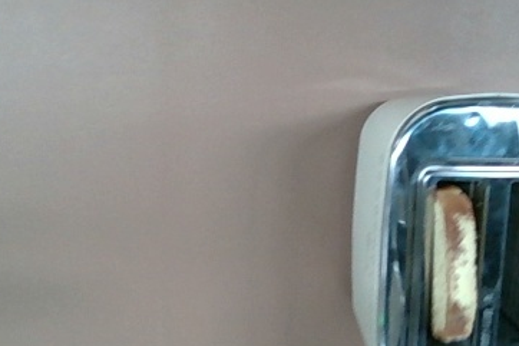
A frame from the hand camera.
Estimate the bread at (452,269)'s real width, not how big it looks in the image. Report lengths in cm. 3.2
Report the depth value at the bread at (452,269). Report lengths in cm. 39.2
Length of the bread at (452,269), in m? 0.115
